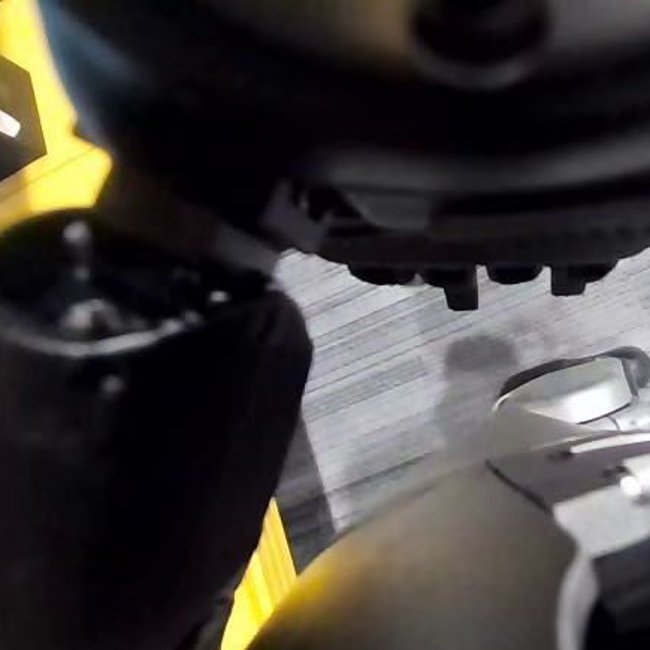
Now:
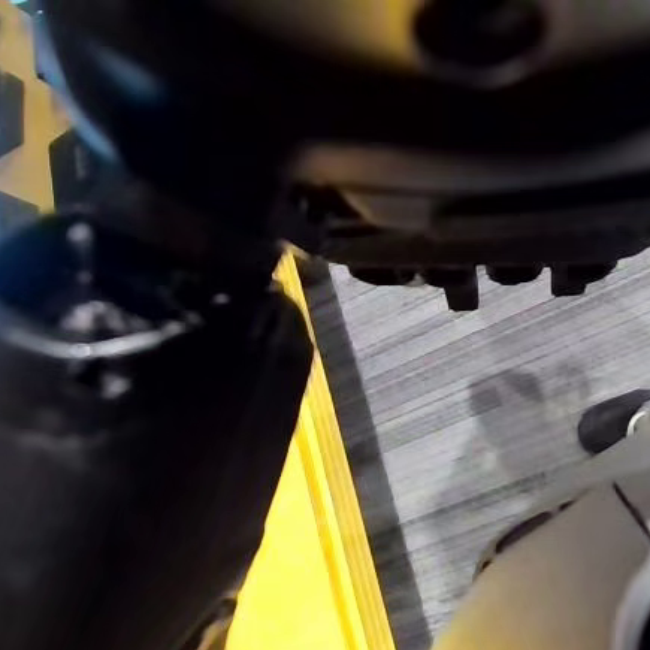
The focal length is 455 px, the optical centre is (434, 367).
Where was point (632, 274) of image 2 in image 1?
hidden
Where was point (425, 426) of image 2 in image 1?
[350, 395]
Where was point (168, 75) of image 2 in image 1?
on the gripper
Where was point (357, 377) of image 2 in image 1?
hidden
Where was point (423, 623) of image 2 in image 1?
hidden
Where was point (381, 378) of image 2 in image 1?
hidden
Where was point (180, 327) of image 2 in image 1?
on the gripper
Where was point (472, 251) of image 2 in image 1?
on the gripper
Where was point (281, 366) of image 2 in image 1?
on the gripper
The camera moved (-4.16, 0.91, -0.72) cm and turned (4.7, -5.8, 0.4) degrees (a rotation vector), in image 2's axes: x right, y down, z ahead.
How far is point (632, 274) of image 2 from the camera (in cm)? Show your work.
Match in image 1: hidden, so can't triangulate
Depth ≈ 62.9 cm
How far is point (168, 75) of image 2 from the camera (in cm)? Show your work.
Match in image 1: it moves with the camera, so can't triangulate
Depth ≈ 4.0 cm
